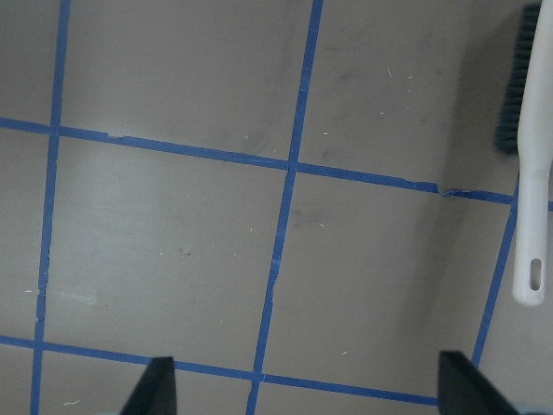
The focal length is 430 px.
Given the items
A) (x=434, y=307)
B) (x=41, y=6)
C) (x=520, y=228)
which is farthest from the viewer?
(x=434, y=307)

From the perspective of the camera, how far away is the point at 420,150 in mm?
443

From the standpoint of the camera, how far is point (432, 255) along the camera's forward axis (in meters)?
0.462

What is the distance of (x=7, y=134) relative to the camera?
17.15 inches

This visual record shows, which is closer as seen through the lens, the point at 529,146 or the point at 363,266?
the point at 529,146

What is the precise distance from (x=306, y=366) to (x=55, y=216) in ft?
1.034

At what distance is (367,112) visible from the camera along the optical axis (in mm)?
436

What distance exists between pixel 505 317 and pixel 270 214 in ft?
0.920

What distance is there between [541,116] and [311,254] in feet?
0.814

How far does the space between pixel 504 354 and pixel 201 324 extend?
0.336 m

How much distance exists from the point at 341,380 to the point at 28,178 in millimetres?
400

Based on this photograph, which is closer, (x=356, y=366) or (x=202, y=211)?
(x=202, y=211)

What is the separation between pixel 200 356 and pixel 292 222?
18.2 cm

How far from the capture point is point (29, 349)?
1.563 feet

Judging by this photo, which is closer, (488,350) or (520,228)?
(520,228)

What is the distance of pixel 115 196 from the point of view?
448 millimetres

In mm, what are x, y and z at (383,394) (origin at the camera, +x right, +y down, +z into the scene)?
(121, 210, 488)

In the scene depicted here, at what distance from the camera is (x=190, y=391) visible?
486 mm

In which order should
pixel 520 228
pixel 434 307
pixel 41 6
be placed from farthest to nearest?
pixel 434 307
pixel 41 6
pixel 520 228

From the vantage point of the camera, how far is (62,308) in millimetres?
468

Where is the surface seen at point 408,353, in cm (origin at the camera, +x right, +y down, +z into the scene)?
(14.6, 16.2, 48.0)

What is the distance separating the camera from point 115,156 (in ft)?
1.446

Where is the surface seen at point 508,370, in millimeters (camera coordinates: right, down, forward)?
(259, 182, 485)
